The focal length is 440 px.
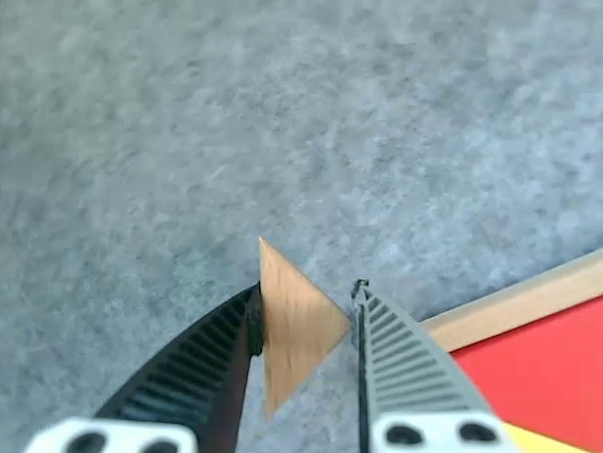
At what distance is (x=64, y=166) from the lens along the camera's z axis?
0.171 meters

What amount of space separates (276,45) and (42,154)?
0.100 m

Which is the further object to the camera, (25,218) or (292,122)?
(25,218)

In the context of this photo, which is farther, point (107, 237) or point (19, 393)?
point (19, 393)

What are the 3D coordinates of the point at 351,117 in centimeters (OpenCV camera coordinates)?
(1.7, -3.6, 14.8)

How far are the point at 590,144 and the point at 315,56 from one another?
9.1 cm

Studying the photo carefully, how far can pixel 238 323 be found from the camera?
11.2 cm

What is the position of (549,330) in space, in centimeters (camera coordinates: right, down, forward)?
(7.9, 3.3, 14.1)

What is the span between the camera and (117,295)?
17.6cm

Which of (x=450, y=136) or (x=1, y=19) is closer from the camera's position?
(x=450, y=136)

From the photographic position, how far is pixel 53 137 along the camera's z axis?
0.169 m

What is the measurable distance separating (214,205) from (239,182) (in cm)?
1.3

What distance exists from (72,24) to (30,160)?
54mm

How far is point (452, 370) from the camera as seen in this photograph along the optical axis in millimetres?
90

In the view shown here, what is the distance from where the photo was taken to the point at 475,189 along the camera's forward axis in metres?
0.146

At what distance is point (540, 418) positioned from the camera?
14.7cm

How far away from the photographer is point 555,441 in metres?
0.148

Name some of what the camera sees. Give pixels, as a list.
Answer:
- tan wooden triangle (293, 326)
